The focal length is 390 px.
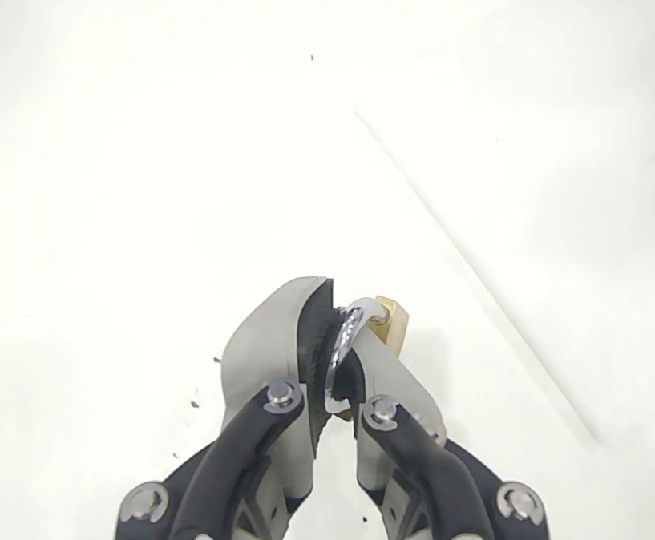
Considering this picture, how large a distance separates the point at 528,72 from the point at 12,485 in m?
0.33

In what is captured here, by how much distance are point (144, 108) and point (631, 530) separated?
315 millimetres

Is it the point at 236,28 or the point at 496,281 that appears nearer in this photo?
the point at 496,281

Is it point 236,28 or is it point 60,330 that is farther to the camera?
point 236,28

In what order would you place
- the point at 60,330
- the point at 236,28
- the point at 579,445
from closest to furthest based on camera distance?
the point at 579,445, the point at 60,330, the point at 236,28

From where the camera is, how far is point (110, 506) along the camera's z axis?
170mm

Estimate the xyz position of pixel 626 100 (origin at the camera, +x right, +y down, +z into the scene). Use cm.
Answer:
(14.9, -8.5, 18.8)

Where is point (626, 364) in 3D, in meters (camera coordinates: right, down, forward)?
(0.139, 0.043, 0.165)

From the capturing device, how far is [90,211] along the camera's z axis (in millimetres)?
199

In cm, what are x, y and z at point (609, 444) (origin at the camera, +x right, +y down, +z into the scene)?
(13.0, 7.9, 15.9)

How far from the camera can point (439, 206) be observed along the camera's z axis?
186 millimetres

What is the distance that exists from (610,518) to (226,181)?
0.795 ft

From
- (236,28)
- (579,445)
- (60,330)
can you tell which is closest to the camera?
(579,445)

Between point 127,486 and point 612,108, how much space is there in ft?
0.98

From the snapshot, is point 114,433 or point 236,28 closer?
point 114,433

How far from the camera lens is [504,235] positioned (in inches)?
7.11

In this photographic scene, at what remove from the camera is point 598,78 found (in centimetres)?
19.1

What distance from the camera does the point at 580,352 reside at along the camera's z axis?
0.551ft

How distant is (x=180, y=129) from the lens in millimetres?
203

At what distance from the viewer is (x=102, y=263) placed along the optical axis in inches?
7.59

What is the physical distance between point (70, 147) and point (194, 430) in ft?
0.52

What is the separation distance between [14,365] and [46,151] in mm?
112

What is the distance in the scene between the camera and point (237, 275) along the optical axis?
0.19m
